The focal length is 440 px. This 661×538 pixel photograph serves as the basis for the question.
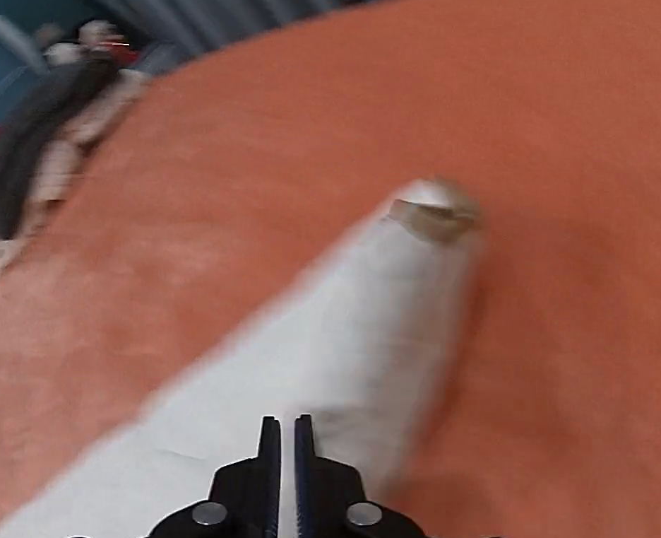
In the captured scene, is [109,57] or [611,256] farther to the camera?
[109,57]

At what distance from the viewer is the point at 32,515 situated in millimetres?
218

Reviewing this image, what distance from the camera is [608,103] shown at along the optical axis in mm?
218

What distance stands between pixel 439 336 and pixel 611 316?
7.7 cm

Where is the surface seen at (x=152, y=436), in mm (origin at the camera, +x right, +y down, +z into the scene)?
(-95, 89, 208)

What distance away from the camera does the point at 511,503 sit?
131mm

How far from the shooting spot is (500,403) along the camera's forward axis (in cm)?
15.7

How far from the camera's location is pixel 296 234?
281 mm

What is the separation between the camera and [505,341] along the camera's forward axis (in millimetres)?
172

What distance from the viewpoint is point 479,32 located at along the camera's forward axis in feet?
1.105

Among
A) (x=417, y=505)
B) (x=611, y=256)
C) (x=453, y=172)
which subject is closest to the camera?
(x=417, y=505)

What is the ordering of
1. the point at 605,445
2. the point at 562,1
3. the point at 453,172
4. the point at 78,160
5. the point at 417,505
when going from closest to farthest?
the point at 605,445 → the point at 417,505 → the point at 453,172 → the point at 562,1 → the point at 78,160

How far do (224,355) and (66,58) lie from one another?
69.80 inches

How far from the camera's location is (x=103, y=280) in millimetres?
396

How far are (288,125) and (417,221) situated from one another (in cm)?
23.6

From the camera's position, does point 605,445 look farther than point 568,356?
No

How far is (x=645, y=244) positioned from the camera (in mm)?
162

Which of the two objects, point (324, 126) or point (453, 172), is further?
point (324, 126)

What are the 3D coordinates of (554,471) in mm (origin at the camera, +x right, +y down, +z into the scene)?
(84, 70, 131)

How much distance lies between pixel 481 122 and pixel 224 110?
1.103ft

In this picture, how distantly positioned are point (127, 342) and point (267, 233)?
0.138 meters

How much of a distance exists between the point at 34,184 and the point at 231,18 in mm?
910

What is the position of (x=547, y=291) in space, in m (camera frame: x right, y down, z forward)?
(0.096, 0.008, 0.176)
